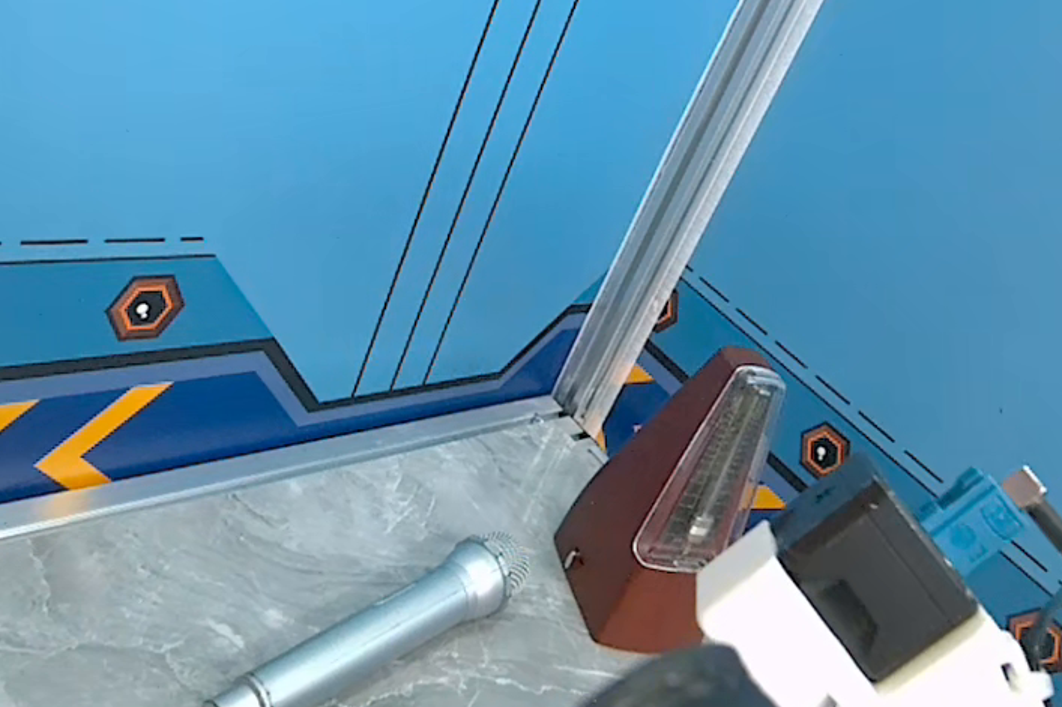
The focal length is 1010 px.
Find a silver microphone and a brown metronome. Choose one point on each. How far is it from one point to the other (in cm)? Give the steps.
Silver microphone: at (313, 673), depth ≈ 54.2 cm
Brown metronome: at (654, 515), depth ≈ 67.8 cm
Offset across the image ≈ 20.8 cm
Depth offset = 67.8 − 54.2 = 13.6 cm
Straight-line distance = √(offset across the image² + depth offset²) = √(20.8² + 13.6²) = 24.9 cm
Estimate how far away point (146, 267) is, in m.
0.580
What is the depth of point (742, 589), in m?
0.198
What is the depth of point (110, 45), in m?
0.490
